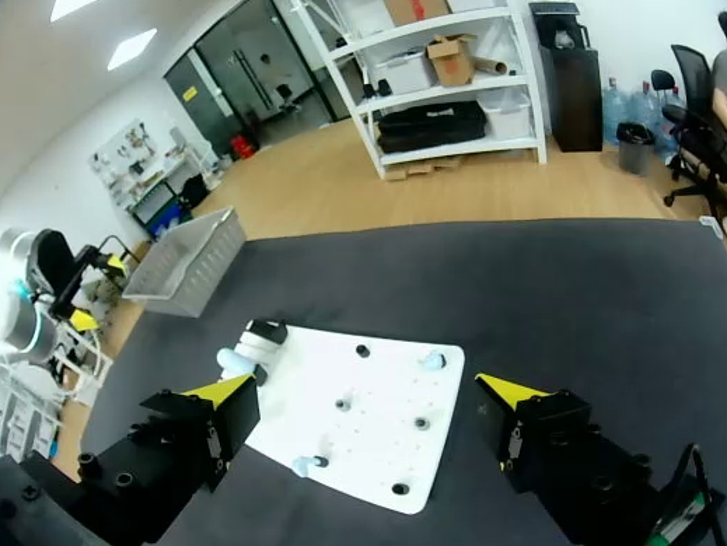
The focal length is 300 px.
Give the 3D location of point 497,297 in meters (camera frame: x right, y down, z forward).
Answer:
(0.140, 0.025, 0.287)

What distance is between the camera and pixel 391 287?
14.04 inches

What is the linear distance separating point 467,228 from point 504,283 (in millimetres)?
105

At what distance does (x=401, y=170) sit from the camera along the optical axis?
2000 millimetres

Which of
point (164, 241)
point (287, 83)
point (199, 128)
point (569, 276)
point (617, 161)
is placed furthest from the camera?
point (199, 128)

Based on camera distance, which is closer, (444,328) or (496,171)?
(444,328)

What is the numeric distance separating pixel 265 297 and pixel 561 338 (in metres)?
0.401

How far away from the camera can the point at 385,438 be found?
0.764 feet

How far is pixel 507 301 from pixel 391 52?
2017mm

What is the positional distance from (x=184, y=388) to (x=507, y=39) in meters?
2.242

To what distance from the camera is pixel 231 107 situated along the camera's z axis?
11.906ft

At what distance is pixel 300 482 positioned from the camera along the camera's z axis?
23.4 centimetres

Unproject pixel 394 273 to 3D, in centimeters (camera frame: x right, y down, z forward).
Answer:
(3.8, 0.1, 37.0)

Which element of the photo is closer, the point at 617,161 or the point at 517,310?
the point at 517,310

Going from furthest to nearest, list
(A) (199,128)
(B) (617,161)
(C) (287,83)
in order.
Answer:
(A) (199,128), (C) (287,83), (B) (617,161)

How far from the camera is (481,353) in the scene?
0.840 feet

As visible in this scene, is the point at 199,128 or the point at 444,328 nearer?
the point at 444,328

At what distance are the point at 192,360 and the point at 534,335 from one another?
0.487 metres

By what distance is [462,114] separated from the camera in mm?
1609

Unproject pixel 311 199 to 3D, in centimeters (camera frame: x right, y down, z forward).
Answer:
(-42.1, -59.3, 232.5)

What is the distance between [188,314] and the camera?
49.8 cm

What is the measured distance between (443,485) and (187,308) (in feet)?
1.605

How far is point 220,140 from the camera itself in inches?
162.80
